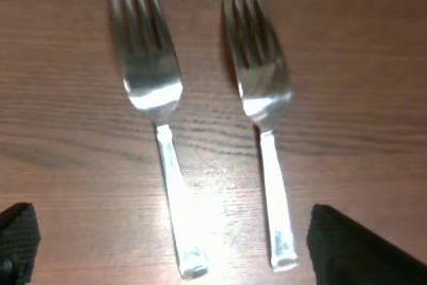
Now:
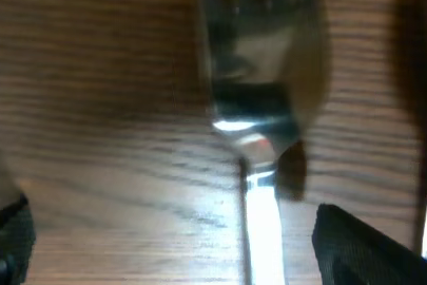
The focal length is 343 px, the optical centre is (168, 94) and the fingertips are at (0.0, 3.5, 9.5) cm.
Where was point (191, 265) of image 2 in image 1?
[136, 186]
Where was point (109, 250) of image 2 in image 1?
[88, 178]
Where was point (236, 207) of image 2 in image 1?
[155, 150]
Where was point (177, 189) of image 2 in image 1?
[122, 141]
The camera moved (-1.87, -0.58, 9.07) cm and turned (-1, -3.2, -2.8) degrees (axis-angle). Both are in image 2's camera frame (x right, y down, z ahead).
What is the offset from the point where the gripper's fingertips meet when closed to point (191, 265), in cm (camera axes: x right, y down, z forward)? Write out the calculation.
Same point in image 1: (136, 186)
Lens distortion: small
Without the rotation = (136, 186) rotated by (1, 3.2, 2.8) degrees = (151, 178)
Disparity in y = 178 - 265 = -87 px
Pixels from centre = 178 - 94 = 84 px
Depth = (focal length * move down - pixels from centre * move ahead) / disparity = (343 * (-0.58) - 84 * 9.07) / (-87) = (-198.94 - 761.88) / (-87) = -960.82 / (-87) = 11.0 cm
Right of the camera = (x - centre x) * depth / focal length = (191 - 168) * 11.0 / 343 = 0.7 cm
Down from the camera = (y - centre y) * depth / focal length = (265 - 94) * 11.0 / 343 = 5.5 cm
Offset = (right, down, depth) - fingertips = (0.7, 5.5, 11.0) - (0.0, 3.5, 9.5) = (0.7, 2.0, 1.5) cm
Between the fingers? no
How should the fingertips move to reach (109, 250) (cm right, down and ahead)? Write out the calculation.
Same point in image 1: (88, 178)
Lens distortion: small
Without the rotation = (88, 178) rotated by (1, 3.2, 2.8) degrees = (104, 167)
Disparity in y = 167 - 250 = -83 px
Pixels from centre = 167 - 94 = 73 px
Depth = (focal length * move down - pixels from centre * move ahead) / disparity = (343 * (-0.58) - 73 * 9.07) / (-83) = (-198.94 - 662.11) / (-83) = -861.05 / (-83) = 10.4 cm
Right of the camera = (x - centre x) * depth / focal length = (109 - 168) * 10.4 / 343 = -1.8 cm
Down from the camera = (y - centre y) * depth / focal length = (250 - 94) * 10.4 / 343 = 4.7 cm
Offset = (right, down, depth) - fingertips = (-1.8, 4.7, 10.4) - (0.0, 3.5, 9.5) = (-1.8, 1.2, 0.9) cm
Between the fingers? maybe
